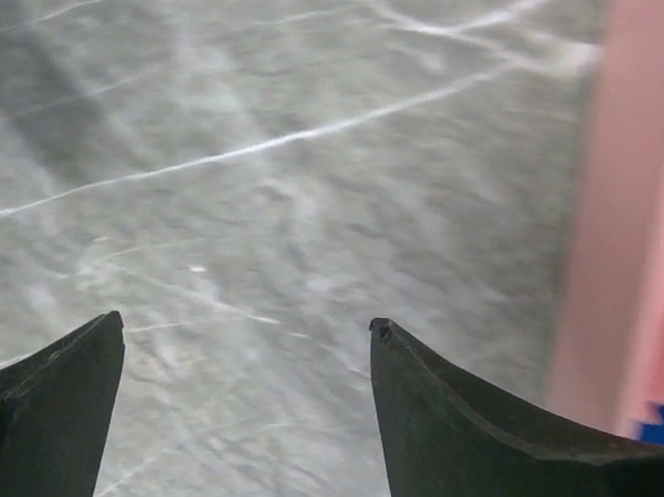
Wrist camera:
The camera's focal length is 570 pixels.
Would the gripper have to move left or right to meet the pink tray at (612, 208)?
right
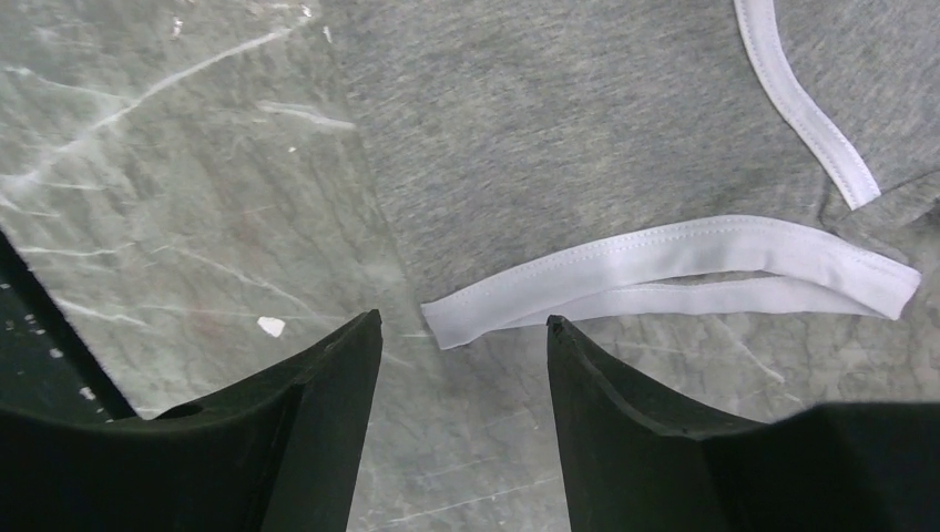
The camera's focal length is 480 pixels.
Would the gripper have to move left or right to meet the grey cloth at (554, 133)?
right
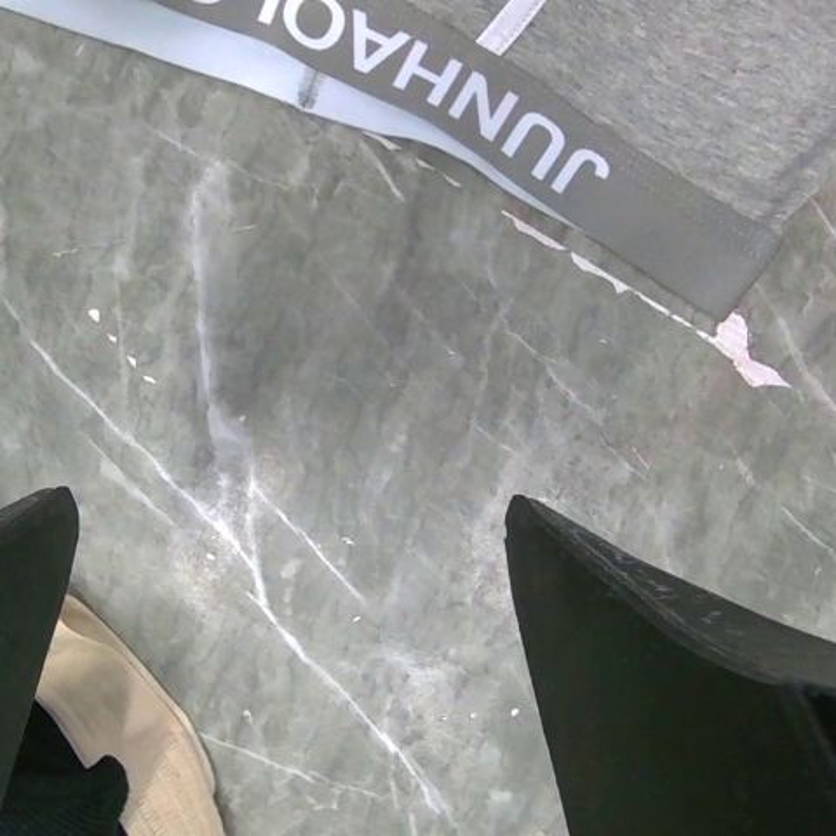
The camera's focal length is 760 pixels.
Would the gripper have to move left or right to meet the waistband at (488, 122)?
right
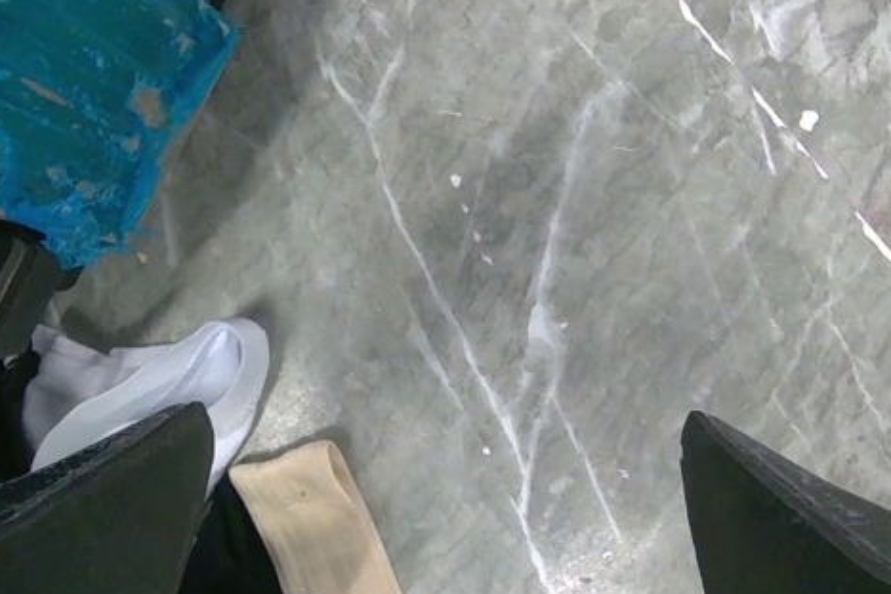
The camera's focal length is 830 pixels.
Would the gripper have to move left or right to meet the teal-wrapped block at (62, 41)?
left
